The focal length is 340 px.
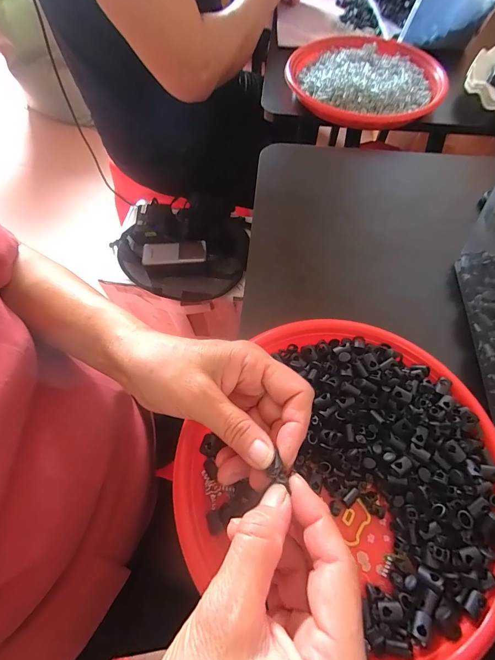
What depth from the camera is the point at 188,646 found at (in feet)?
0.421

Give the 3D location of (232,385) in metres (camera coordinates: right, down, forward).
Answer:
(-0.009, 0.034, 0.211)

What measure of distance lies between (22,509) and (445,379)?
1.112 feet

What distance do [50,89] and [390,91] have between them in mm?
1741

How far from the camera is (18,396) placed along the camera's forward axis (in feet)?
0.818

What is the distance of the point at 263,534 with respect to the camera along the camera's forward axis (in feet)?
0.488

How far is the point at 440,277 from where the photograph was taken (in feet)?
1.269

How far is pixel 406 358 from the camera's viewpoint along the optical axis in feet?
0.954

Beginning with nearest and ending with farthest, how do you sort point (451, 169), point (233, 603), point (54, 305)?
point (233, 603) → point (54, 305) → point (451, 169)

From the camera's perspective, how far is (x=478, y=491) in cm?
23.1

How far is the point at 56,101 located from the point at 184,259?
1.537m

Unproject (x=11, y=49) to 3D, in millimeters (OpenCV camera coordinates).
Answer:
(-1056, -1254, 1524)

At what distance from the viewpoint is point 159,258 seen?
2.219ft

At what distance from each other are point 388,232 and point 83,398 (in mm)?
378

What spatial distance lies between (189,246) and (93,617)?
582 millimetres

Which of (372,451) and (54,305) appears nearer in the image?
(372,451)

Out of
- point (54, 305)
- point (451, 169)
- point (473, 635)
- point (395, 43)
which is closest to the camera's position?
point (473, 635)

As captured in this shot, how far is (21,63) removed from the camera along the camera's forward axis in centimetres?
155.1

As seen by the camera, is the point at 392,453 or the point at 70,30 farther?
the point at 70,30

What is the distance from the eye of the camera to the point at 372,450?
0.255 m

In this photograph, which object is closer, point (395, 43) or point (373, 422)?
point (373, 422)

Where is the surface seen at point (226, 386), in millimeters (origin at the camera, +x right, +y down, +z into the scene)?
(-13, 35, 210)
